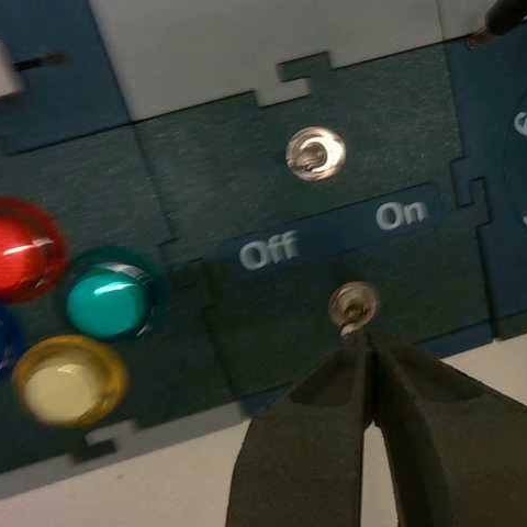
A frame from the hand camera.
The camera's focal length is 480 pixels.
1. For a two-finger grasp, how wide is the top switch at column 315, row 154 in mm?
19
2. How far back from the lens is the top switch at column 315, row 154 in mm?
149
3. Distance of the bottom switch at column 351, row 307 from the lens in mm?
165
